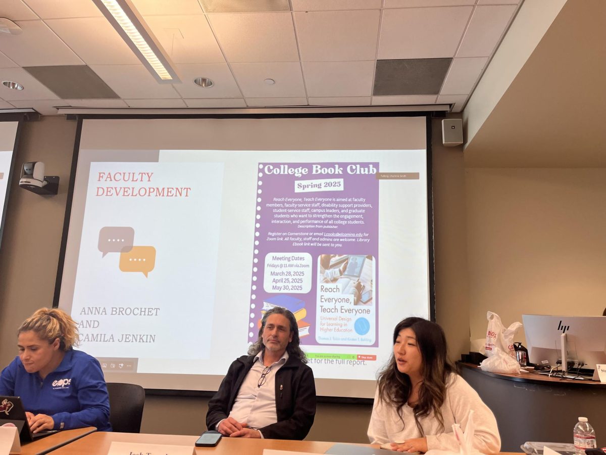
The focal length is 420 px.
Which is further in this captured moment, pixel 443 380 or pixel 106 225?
pixel 106 225

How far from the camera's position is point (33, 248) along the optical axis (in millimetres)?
3816

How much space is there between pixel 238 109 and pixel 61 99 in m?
1.56

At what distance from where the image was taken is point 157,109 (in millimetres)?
3875

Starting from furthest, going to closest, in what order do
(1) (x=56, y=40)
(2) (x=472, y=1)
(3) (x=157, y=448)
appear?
(1) (x=56, y=40)
(2) (x=472, y=1)
(3) (x=157, y=448)

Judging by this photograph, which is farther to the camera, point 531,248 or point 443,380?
point 531,248

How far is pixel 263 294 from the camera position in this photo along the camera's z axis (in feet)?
11.3

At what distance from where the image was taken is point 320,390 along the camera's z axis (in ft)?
10.7

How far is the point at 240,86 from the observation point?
11.3 ft

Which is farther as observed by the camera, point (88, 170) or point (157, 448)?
point (88, 170)

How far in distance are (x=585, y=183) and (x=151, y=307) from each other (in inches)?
159

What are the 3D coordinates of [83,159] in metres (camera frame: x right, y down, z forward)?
(-2.00, -0.62, 3.83)

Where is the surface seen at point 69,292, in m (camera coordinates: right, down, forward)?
(-1.99, 0.55, 3.59)

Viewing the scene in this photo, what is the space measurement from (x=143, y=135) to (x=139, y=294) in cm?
143

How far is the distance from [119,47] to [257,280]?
2000mm

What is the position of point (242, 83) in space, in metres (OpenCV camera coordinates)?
(-0.49, -1.15, 3.38)

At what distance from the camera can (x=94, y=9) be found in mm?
2596

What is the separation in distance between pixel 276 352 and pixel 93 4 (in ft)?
7.75

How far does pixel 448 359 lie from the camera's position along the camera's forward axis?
183 cm

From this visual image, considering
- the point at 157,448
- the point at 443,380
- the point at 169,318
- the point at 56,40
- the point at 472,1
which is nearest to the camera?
the point at 157,448

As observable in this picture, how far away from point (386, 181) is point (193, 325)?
1.99 meters

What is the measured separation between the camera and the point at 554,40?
2.16 m

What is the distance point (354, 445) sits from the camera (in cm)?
153
